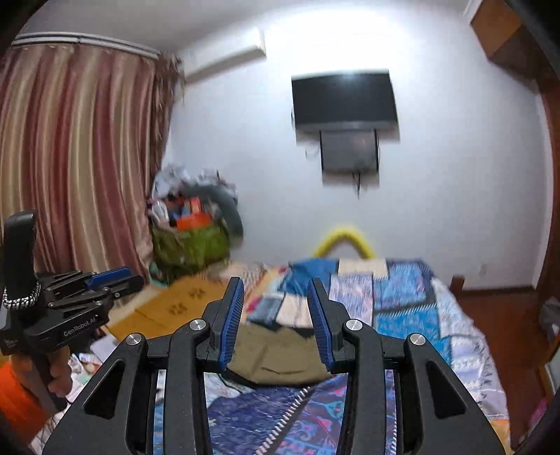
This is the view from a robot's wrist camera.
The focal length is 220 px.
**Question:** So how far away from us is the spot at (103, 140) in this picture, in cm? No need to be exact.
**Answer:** 124 cm.

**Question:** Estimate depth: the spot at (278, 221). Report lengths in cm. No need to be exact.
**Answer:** 178 cm.

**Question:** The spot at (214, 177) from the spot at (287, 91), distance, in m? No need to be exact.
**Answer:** 0.95 m.

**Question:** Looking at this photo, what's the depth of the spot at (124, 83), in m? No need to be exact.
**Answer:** 1.28 m.

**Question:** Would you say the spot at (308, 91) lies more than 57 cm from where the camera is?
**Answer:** Yes.

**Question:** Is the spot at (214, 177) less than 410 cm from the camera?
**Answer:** Yes.

